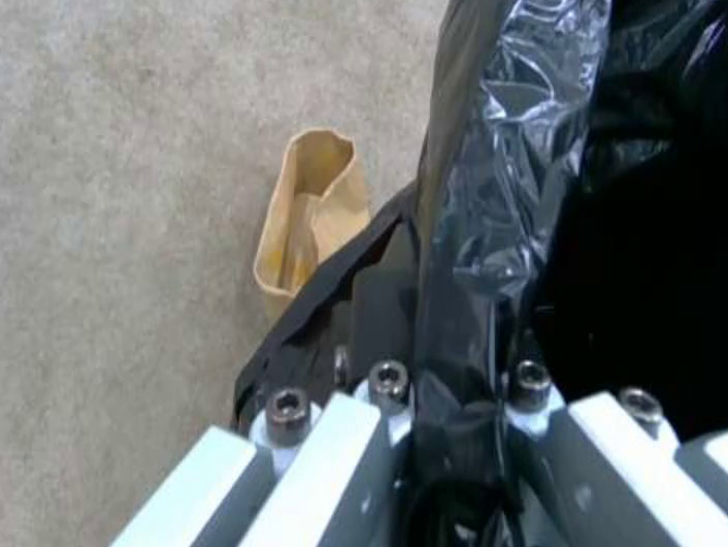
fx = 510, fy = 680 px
Checking: how far is point (9, 54) from my camera right now in millimetres? Reply in plain English.
524 millimetres or so.
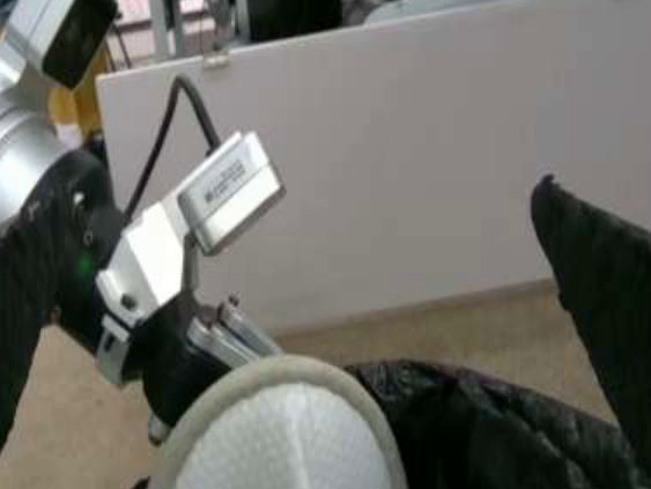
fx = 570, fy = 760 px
Checking: how far is point (502, 305) from my camera right now in millimetres? Reply in plain English.
1079 millimetres or so.
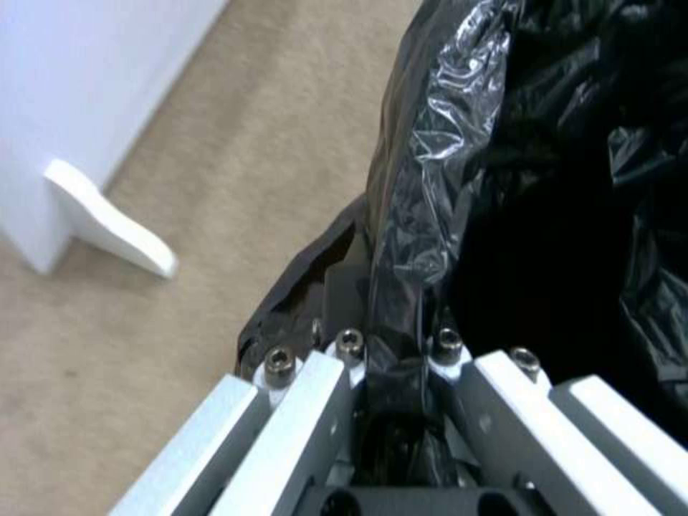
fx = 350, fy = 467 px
Checking: how far is point (34, 162) from my camera right now in millimetres? Reply in plain English.
365 millimetres or so.
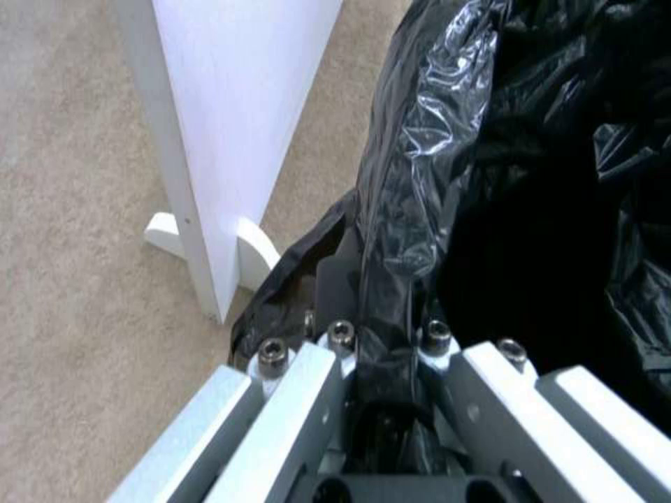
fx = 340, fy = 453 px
Checking: how far is point (310, 33) from my camera right now in millimetres? Reply in plain English.
592 millimetres or so.
